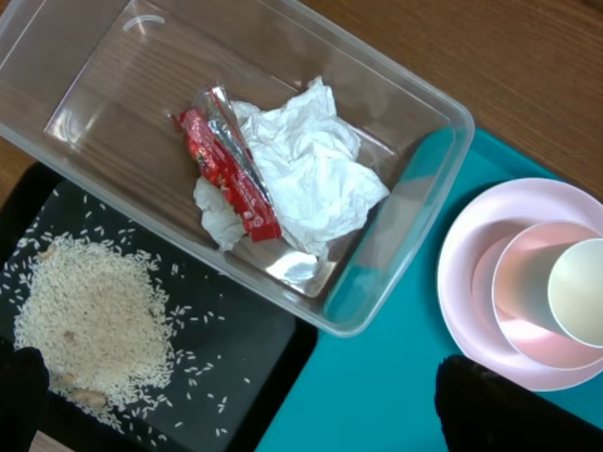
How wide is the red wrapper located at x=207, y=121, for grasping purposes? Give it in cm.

4.1

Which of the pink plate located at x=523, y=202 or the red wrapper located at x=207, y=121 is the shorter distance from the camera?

red wrapper

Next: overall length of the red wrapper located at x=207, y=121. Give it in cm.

12.3

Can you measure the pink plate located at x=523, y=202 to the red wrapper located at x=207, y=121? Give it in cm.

29.6

